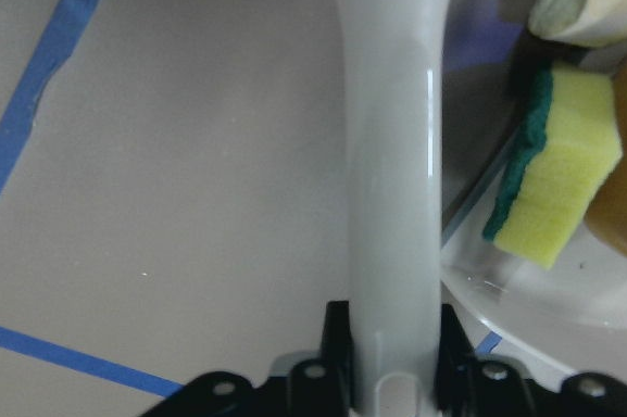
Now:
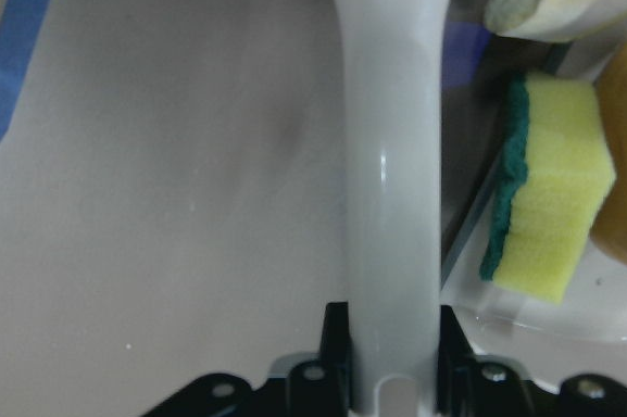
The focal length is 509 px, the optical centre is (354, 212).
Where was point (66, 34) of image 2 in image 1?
out of view
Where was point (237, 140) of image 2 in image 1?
[275, 91]
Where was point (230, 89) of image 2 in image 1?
[276, 43]
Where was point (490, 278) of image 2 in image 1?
[491, 239]
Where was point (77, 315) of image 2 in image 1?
[109, 238]
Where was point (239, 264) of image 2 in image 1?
[262, 208]
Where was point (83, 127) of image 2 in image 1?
[139, 61]
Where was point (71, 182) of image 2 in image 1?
[121, 112]
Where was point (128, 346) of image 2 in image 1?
[151, 274]
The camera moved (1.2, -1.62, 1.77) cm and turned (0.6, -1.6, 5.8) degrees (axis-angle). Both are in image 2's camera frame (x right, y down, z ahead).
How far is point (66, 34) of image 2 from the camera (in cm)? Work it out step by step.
Same point in image 1: out of view, so can't triangulate
Estimated depth ≈ 15.2 cm
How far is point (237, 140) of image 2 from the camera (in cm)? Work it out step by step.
Same point in image 1: (275, 91)
Lens distortion: small
Corrected for the turn = (275, 91) rotated by (-0.6, 1.6, -5.8) degrees = (278, 105)
Parallax in x = 278 − 237 = 41 px
Pixels from centre = 278 − 354 = -76 px
Depth = (focal length × move right − pixels from centre × move ahead) ÷ parallax = (509 × 1.2 − (-76) × 1.77) ÷ 41 = (610.8 − (-134.52)) ÷ 41 = 745.32 ÷ 41 = 18.2 cm
